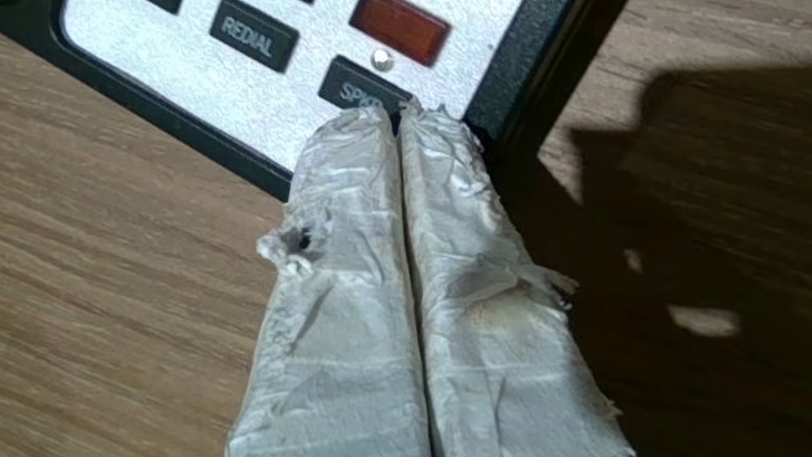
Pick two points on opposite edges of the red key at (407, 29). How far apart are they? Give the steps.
True size ≈ 1.4 cm
Endpoints: (358, 3), (442, 47)
Size in pixels = √((442 − 358)² + (47 − 3)²) = 95 px
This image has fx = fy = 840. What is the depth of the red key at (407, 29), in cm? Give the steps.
Depth = focal length × true size ÷ size in pixels = 840 × 1.4 ÷ 95 = 12.4 cm
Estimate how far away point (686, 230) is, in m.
0.147
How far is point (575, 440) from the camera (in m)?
0.075
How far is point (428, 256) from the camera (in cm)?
9.3
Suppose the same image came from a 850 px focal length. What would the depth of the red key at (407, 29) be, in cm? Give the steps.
Depth = focal length × true size ÷ size in pixels = 850 × 1.4 ÷ 95 = 12.5 cm
